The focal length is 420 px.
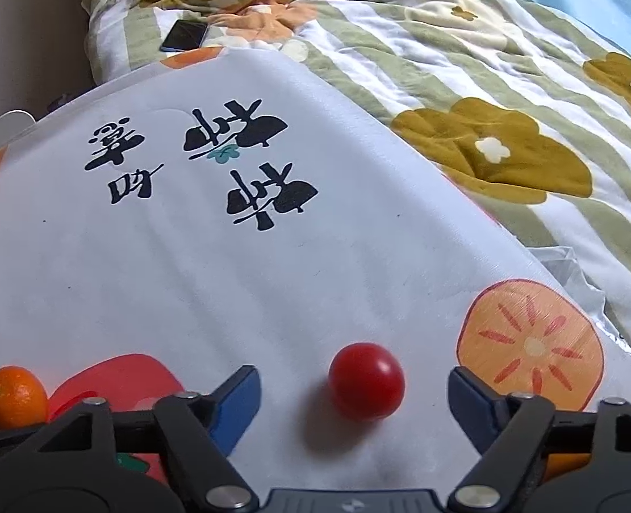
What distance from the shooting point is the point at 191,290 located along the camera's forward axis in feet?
0.696

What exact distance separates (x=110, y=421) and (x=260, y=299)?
0.134 meters

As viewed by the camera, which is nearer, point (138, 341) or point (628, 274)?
point (138, 341)

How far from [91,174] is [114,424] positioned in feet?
0.775

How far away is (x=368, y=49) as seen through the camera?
748 millimetres

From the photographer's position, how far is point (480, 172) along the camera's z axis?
547mm

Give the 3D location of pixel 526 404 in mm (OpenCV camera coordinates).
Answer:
(49, 34, 85)

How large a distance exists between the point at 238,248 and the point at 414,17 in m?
0.830

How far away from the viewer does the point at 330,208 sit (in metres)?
0.244

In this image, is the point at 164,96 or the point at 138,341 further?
the point at 164,96

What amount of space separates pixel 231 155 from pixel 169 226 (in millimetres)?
66

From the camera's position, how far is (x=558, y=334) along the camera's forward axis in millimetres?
195

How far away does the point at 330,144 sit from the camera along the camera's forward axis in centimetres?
27.6

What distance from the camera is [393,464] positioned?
0.162 meters

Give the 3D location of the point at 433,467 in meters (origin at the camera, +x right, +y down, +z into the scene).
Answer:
(0.049, 0.090, 0.160)

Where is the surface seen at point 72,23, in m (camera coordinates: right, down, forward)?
(-0.726, -0.685, 0.954)

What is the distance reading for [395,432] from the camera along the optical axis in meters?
0.170

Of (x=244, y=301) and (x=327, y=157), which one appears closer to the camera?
(x=244, y=301)

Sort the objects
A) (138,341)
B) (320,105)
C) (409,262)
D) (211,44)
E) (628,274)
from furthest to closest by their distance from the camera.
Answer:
(211,44) → (628,274) → (320,105) → (409,262) → (138,341)

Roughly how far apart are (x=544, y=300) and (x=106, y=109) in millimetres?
346

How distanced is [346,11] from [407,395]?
0.906 m

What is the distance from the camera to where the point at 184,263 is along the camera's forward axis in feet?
0.726

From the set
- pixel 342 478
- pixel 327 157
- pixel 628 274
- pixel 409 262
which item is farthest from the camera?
pixel 628 274
